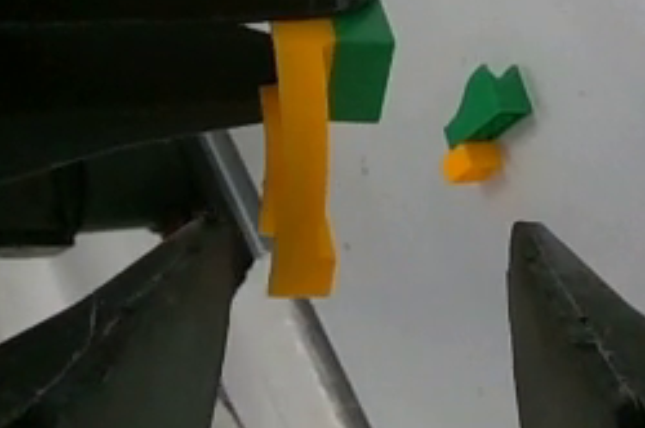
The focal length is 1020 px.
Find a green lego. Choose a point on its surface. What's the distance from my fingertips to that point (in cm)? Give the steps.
Where the fingertips would meet: pixel (367, 239), depth ≈ 14.9 cm
Green lego: pixel (494, 99), depth ≈ 35.3 cm
Forward = object depth - fingertip depth = 35.3 - 14.9 = 20.4 cm
Right of the fingertips ≈ 3.7 cm
Down from the fingertips ≈ -2.3 cm
Straight-line distance = √(forward² + right² + down²) = √(20.4² + 3.7² + (-2.3)²) = 20.9 cm
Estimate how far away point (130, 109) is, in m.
0.159
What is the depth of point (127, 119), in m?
0.159
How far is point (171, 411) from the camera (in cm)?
11.2
